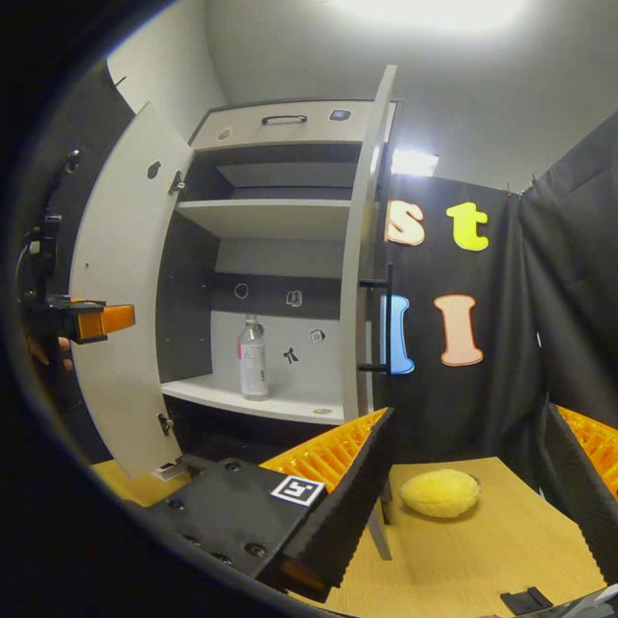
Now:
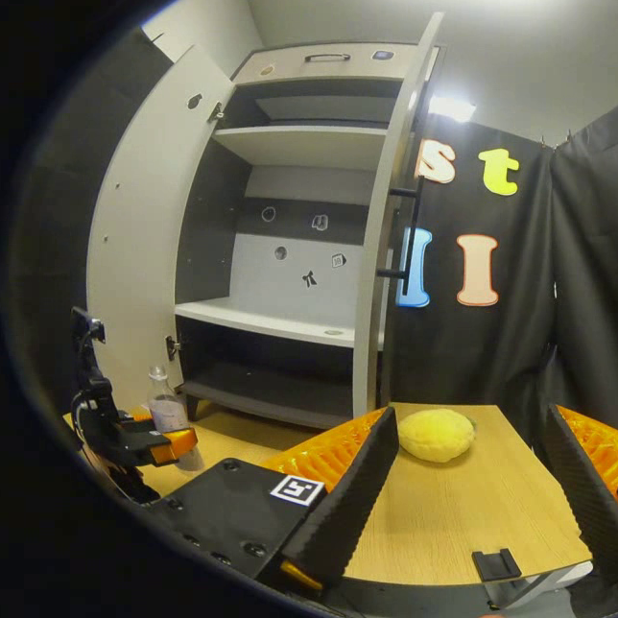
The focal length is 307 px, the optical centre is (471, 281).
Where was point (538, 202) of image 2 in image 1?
[511, 254]
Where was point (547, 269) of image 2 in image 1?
[528, 320]
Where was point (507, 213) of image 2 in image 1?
[481, 269]
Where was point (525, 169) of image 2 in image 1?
[494, 221]
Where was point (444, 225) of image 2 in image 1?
[420, 289]
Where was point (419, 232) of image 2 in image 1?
[396, 299]
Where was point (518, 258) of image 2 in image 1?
[498, 313]
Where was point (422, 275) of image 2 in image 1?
[404, 342]
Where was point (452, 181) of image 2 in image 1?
[423, 242]
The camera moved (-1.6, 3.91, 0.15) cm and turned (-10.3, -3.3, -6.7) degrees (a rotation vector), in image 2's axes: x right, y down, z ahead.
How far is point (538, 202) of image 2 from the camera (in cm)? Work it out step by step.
Match in image 1: (511, 254)
Lens distortion: too large to triangulate
Depth ≈ 122.7 cm
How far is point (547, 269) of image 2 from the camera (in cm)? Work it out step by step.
Match in image 1: (528, 320)
Lens distortion: small
With the camera's turn undone = (528, 320) rotated by (10.3, 3.3, 6.7) degrees = (544, 272)
Disparity in x = 544 − 547 = -3 px, too small to triangulate
Depth ≈ 118.0 cm
